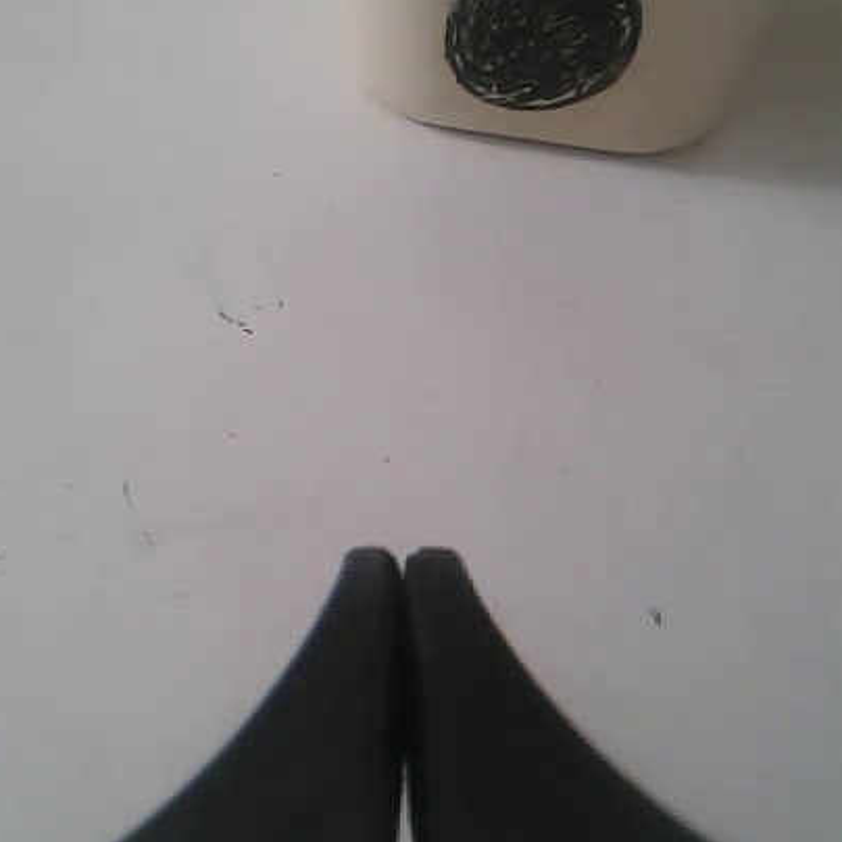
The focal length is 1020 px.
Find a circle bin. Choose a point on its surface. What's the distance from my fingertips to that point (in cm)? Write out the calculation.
Where the fingertips would meet: at (400, 623), depth ≈ 12.0 cm
Circle bin: at (557, 21), depth ≈ 26.8 cm
Forward = object depth - fingertip depth = 26.8 - 12.0 = 14.8 cm
Right of the fingertips ≈ 4.3 cm
Down from the fingertips ≈ -11.7 cm
Distance = √(forward² + right² + down²) = √(14.8² + 4.3² + (-11.7)²) = 19.3 cm
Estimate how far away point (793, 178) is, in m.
0.32
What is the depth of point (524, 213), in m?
0.30
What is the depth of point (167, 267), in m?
0.28
